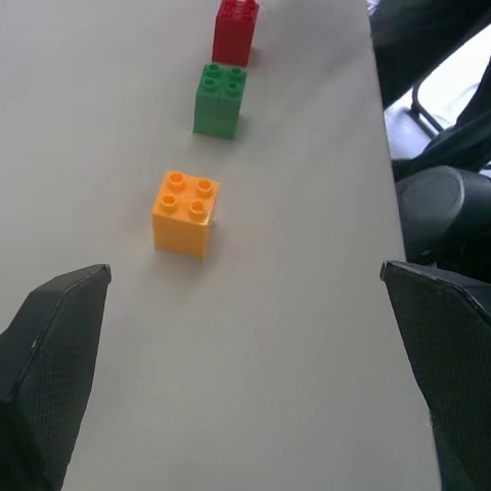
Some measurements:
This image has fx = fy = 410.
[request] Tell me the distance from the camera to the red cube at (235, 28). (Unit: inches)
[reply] 11.7
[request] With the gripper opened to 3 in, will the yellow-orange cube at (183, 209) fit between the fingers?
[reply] Yes
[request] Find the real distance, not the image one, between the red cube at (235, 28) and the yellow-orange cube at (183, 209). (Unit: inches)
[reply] 6.8
